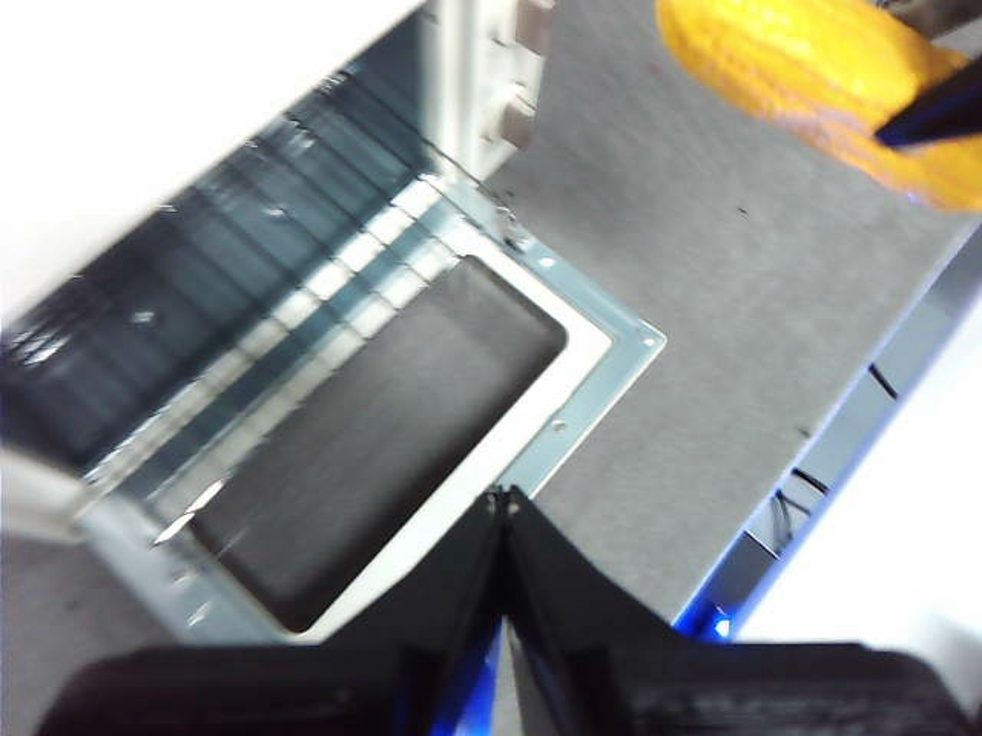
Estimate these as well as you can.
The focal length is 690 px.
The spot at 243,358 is 3.6 centimeters above the table.
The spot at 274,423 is 0.0 centimeters above the table.
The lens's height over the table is 41.3 centimeters.
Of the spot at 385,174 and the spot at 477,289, the spot at 385,174 is higher.
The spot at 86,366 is 3.0 centimeters above the table.
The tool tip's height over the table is 28.7 centimeters.
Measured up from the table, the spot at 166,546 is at 3.9 centimeters.
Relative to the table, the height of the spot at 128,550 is 4.2 centimeters.
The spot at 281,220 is 2.4 centimeters above the table.
